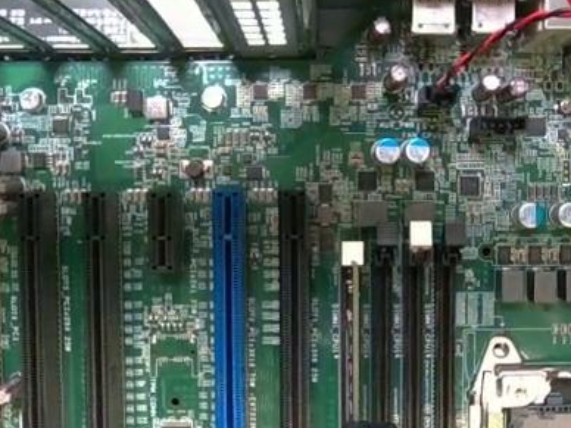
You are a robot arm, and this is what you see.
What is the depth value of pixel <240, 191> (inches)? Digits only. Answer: 7.2
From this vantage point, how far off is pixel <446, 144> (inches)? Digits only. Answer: 7.3
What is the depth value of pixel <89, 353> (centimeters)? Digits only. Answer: 18.8
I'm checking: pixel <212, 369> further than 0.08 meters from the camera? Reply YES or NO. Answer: YES.
